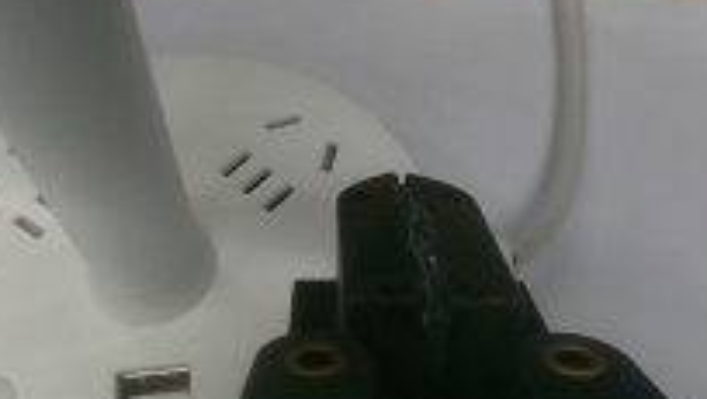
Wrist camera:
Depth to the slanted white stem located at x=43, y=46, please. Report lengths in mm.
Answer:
84 millimeters
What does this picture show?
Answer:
A black gripper is in front of a white, rounded base that has slots, a metal port and a thick post, with a pale cord to the right.
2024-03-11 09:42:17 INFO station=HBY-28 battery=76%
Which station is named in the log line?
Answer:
The station in the log line is HBY-28.
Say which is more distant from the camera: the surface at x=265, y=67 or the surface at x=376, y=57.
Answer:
The surface at x=376, y=57
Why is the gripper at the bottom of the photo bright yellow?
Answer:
It isn't yellow; it's black.
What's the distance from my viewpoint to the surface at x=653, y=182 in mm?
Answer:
189 millimeters
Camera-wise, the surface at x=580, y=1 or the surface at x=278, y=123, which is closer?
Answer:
The surface at x=278, y=123
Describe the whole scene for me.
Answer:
A black gripper with two brass-coloured rings reaches in from the bottom over a white, rounded object with small slots in it. A thick white post rises from that object on the left, and a pale cord curves along the right side. Everything rests on a plain, light-coloured surface, and the picture is a bit blurry.
